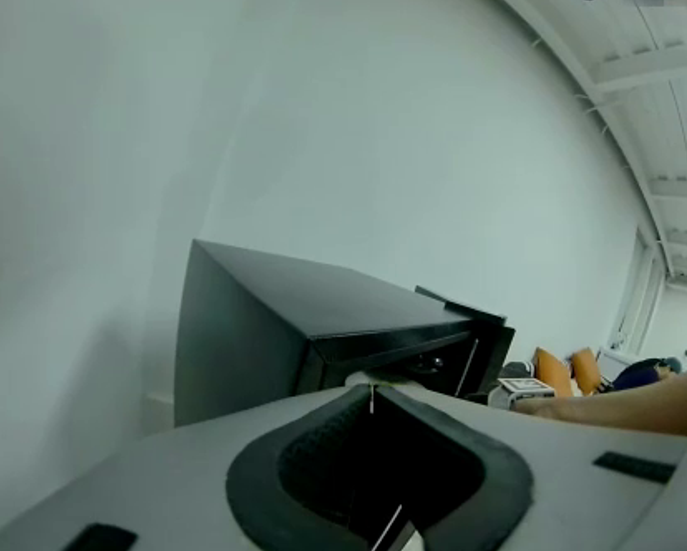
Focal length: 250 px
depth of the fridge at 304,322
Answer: 0.162 m.
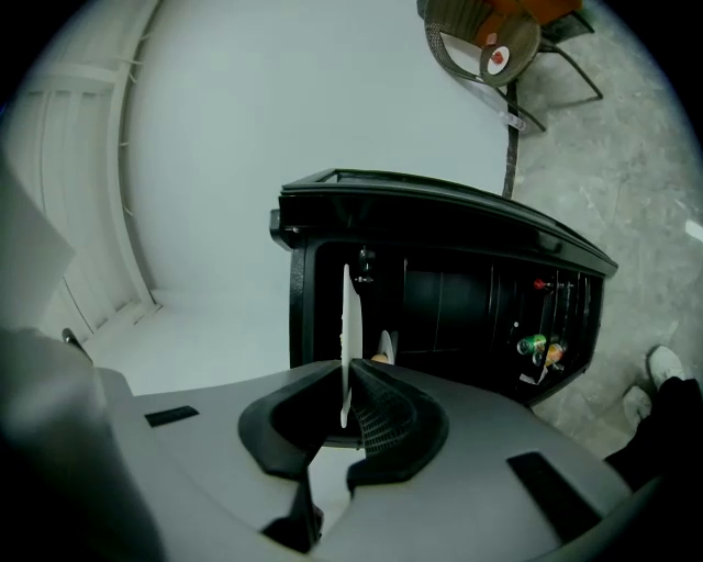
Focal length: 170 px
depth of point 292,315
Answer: 0.208 m.
